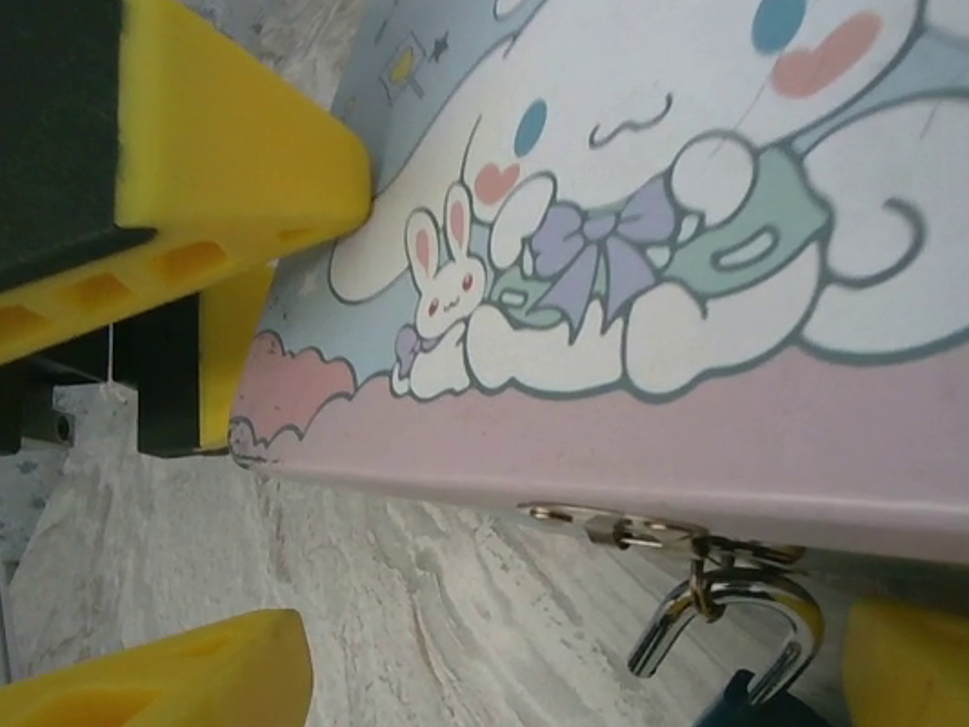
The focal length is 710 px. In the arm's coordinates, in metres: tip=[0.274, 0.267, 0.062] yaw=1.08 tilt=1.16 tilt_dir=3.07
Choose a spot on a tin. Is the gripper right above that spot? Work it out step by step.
Tin: pixel (855, 453)
Going straight down, the gripper lands at: (756, 674)
Offset right in the picture ≈ 0.051 m
Offset up in the picture ≈ 0.001 m
Picture right, in the arm's axes = (cos(yaw), sin(yaw)) = (cos(1.08), sin(1.08)) = (0.471, 0.882)
Picture up, in the arm's axes = (-sin(yaw), cos(yaw)) = (-0.882, 0.471)
Move = offset right × picture right + offset up × picture up = 0.051 × (0.471, 0.882) + 0.001 × (-0.882, 0.471) = (0.023, 0.045) m
Target = tip + move = (0.274, 0.267) + (0.023, 0.045) = (0.297, 0.312) m
Length of the move = √(0.023² + 0.045²) = 0.051 m
Lined up (within 0.02 m)? 0.051 ≥ 0.02, so no
